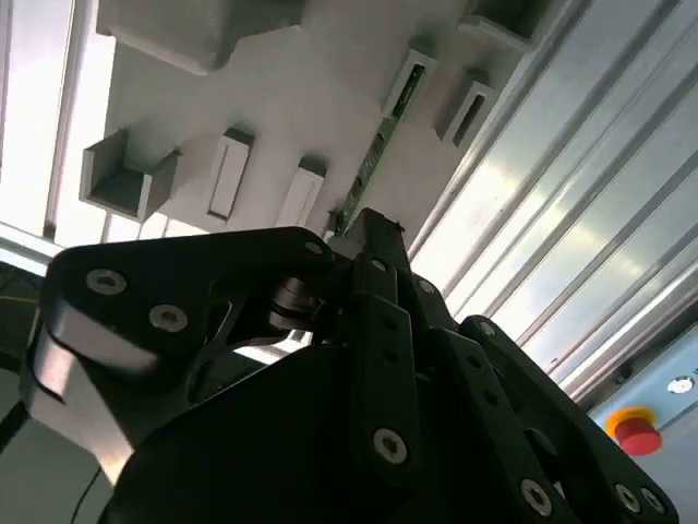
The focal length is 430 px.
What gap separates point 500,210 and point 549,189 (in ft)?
0.107

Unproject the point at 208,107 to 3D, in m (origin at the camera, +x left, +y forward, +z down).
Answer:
(0.081, 0.251, -0.088)

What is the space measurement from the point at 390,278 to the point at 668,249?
270mm

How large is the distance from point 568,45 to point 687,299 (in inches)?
8.36

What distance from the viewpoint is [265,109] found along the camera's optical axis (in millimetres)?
251

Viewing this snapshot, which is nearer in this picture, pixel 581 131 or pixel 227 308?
pixel 227 308

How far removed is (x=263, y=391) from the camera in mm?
73

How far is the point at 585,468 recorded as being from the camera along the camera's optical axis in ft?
0.285

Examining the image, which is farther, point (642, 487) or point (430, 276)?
point (430, 276)

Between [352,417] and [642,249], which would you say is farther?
[642,249]

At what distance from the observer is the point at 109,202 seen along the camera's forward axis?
0.814 feet

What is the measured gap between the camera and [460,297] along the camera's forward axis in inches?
12.77

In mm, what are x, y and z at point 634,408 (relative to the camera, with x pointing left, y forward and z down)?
(-220, 328, 115)

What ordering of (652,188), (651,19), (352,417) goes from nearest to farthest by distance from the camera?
(352,417) < (651,19) < (652,188)

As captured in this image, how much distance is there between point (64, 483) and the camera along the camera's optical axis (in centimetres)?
153.3

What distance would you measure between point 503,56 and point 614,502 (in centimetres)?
21.9

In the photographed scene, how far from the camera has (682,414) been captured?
33.0cm

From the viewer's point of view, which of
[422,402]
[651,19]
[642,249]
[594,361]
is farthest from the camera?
[594,361]

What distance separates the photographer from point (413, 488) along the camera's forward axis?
0.060 m

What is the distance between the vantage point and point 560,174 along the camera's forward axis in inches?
10.65

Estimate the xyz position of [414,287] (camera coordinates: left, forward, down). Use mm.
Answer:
(-20, 131, 9)

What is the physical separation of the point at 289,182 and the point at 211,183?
1.89 inches

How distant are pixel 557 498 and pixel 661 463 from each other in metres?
0.405
